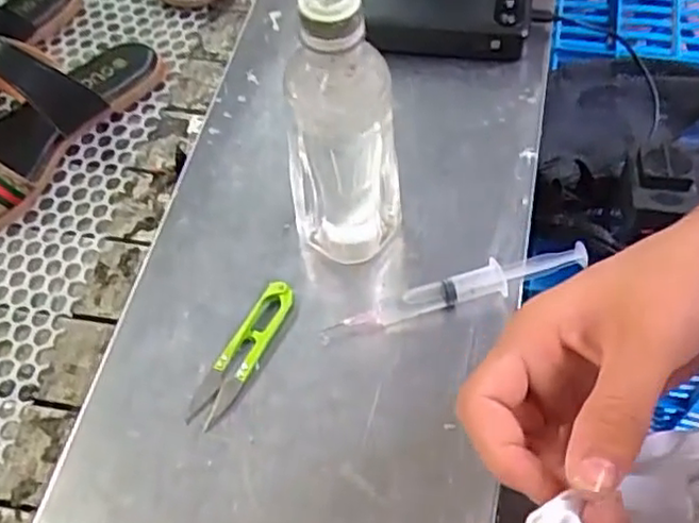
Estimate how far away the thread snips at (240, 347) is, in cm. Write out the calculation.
Opposite edges: (286, 282), (187, 422)
Real size ≈ 10.3 cm
Size in pixels = √((286 - 187)² + (422 - 282)²) = 171 px
Focal length ≈ 720 px
Distance from the camera = focal length × real size / size in pixels = 720 × 10.3 / 171 = 43.4 cm
